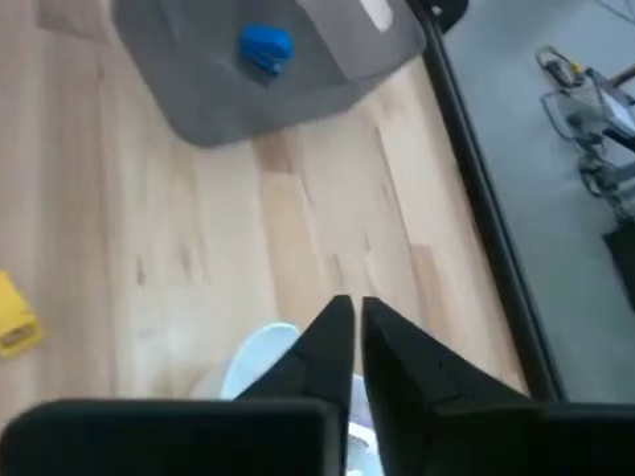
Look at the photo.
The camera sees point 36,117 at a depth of 0.240 m.
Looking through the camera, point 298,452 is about 0.035 m away.
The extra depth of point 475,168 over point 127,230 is 0.178 m.
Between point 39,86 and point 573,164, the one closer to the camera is point 39,86.
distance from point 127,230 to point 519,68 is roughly 3.102 m
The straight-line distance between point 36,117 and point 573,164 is 3.003 m.
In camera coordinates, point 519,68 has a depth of 2.778 m.
